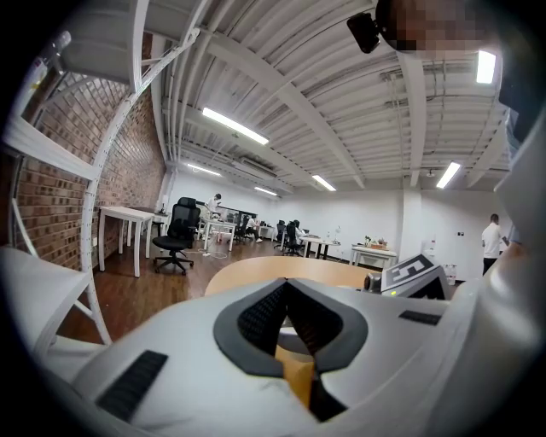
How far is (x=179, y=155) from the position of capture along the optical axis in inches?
119.50

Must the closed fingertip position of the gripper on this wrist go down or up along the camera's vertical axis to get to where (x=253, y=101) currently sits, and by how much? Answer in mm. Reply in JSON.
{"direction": "up", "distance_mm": 1993}

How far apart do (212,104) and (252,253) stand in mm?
3578

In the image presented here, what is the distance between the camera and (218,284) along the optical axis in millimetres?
359

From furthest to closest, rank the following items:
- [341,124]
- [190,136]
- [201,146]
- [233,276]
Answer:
[201,146], [190,136], [341,124], [233,276]

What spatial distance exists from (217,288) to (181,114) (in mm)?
2725

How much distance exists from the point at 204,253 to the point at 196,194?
2.445 metres

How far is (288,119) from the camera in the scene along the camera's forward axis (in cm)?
207.4

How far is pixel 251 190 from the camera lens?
16.766ft

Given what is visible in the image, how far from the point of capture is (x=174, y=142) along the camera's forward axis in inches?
91.61

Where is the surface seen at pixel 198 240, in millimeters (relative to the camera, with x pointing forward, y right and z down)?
(3514, -2523, 738)

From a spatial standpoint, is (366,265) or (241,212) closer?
(366,265)

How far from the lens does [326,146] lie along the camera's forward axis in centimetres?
264.9

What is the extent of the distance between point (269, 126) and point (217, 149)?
2.002 m

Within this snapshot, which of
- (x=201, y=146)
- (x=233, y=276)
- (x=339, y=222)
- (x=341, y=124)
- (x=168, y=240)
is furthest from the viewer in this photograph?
(x=339, y=222)

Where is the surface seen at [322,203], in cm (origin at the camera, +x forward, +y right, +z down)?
(468.8, 159.4, -48.0)

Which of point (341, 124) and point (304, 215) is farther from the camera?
point (304, 215)

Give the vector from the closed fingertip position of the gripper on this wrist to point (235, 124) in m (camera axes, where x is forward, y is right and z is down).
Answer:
(1.531, -0.684, -1.449)

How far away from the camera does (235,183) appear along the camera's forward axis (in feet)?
14.976

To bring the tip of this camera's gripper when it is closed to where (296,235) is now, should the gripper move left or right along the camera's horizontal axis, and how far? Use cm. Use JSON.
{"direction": "right", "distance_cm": 45.0}

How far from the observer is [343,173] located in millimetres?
3725

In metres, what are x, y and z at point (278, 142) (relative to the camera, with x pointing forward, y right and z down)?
(2.845, -0.049, -1.768)

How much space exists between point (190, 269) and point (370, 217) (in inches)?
186.68

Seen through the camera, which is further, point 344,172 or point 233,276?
point 344,172

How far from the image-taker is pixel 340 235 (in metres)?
4.086

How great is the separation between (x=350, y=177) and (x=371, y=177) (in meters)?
0.693

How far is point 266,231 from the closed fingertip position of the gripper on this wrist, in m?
5.650
